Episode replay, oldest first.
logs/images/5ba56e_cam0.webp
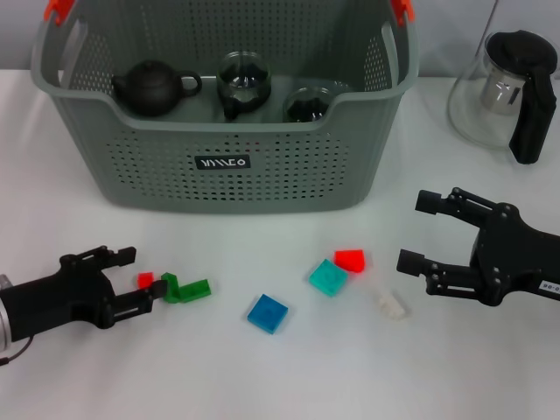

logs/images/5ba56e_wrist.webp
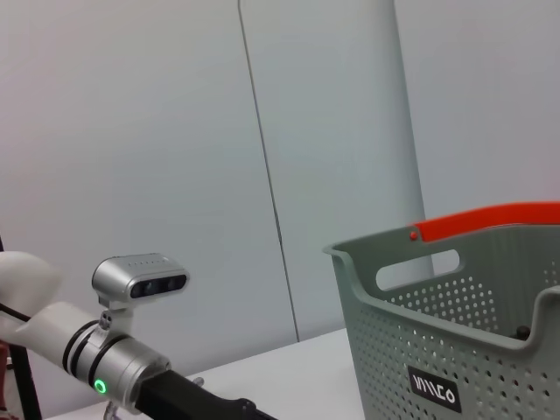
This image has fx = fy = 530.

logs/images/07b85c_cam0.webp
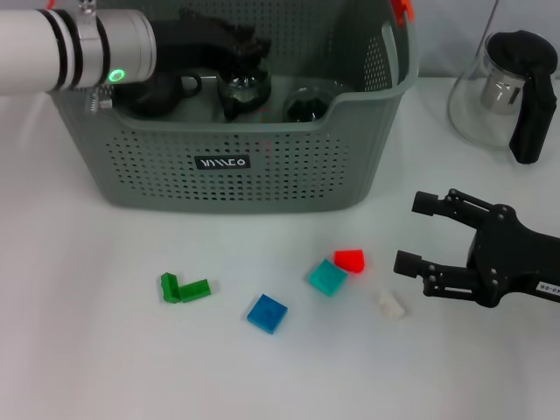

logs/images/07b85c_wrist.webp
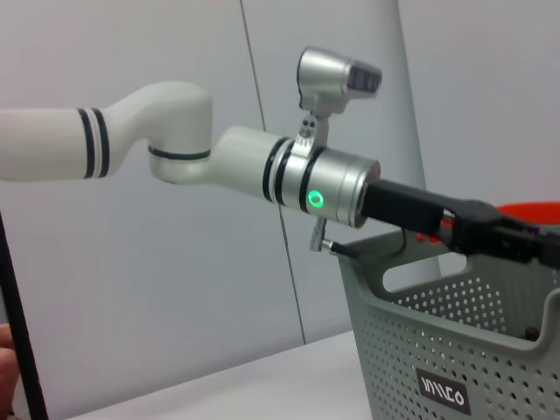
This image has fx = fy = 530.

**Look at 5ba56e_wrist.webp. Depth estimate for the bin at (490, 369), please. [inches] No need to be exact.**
13 inches, roughly.

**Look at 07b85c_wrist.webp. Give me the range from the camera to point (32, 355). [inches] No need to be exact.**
Its depth is about 30 inches.

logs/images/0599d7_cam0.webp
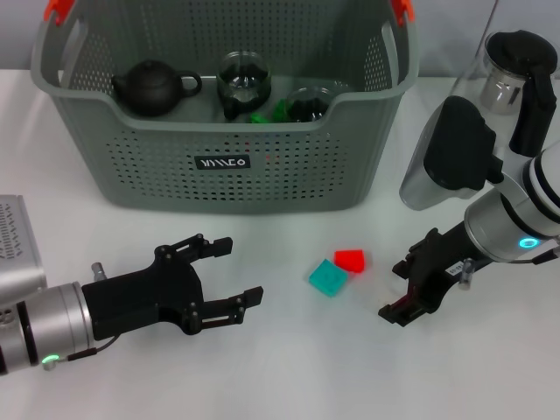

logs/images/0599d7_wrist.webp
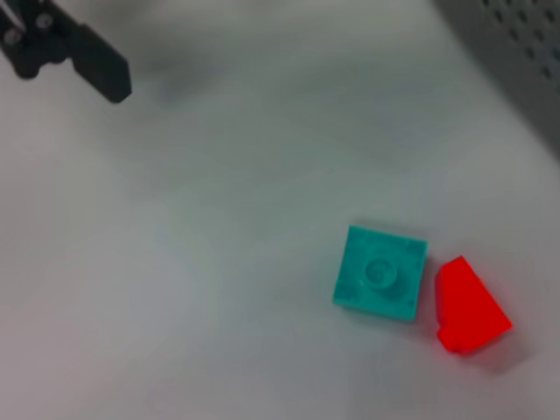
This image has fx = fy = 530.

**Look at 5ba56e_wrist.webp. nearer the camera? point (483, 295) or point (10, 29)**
Point (483, 295) is closer to the camera.

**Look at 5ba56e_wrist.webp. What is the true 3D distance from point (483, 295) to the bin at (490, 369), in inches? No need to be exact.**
That's roughly 12 inches.

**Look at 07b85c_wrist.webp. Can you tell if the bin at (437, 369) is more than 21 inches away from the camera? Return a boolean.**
False

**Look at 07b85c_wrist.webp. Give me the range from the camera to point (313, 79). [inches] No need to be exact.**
Approximately 17 inches.

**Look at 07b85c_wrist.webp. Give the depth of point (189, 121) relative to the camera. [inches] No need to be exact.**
19 inches from the camera.

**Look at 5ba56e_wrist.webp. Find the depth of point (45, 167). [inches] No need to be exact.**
29 inches.

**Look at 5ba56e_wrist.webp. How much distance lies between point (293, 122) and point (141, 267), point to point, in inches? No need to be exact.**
It's about 17 inches.

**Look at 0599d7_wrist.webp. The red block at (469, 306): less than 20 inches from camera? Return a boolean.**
True

